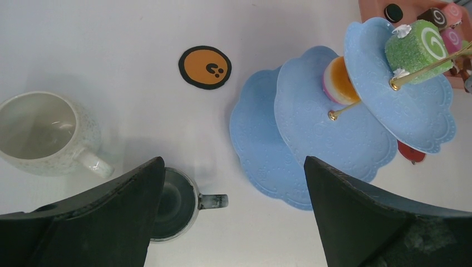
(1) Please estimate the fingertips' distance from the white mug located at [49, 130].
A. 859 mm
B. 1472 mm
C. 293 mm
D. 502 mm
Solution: C
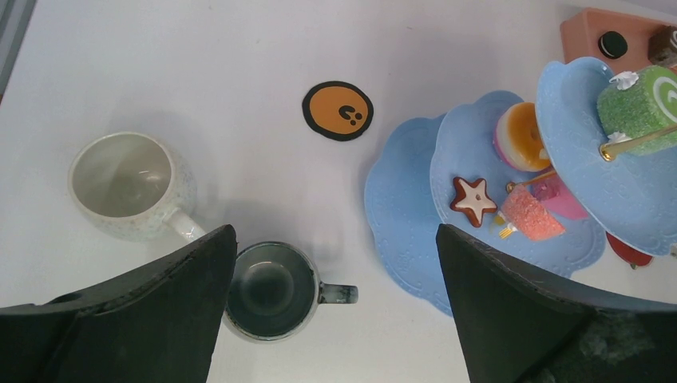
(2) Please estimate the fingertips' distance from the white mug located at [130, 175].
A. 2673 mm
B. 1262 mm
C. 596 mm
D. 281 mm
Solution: D
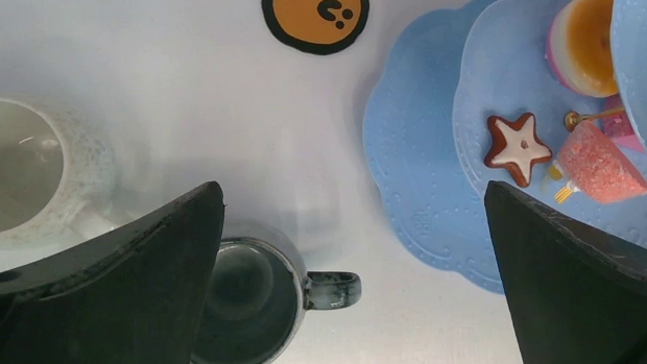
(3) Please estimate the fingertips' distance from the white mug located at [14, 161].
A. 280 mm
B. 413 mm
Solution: A
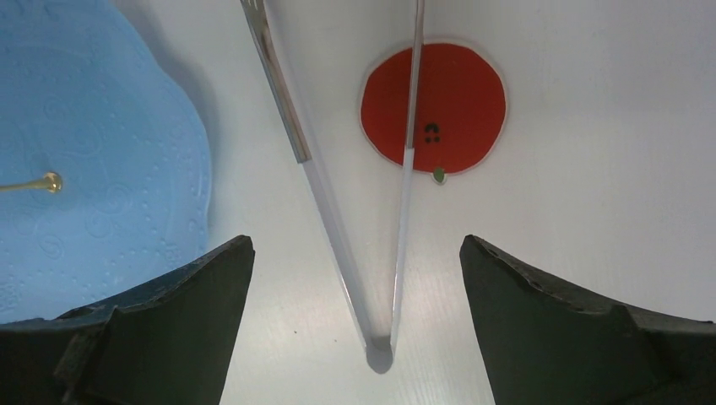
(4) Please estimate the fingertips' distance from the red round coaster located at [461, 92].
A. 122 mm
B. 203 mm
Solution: A
